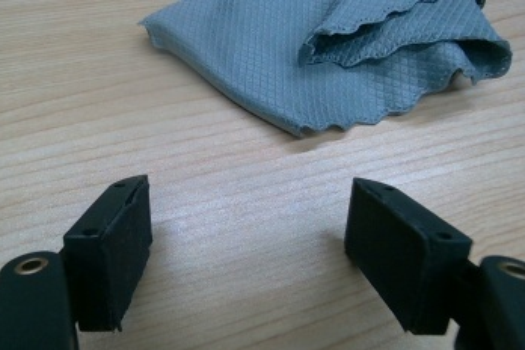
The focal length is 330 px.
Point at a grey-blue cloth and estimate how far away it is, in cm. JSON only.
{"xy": [322, 64], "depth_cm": 13.9}
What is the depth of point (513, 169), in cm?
12.0
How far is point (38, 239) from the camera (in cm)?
10.7
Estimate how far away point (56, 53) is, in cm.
15.2
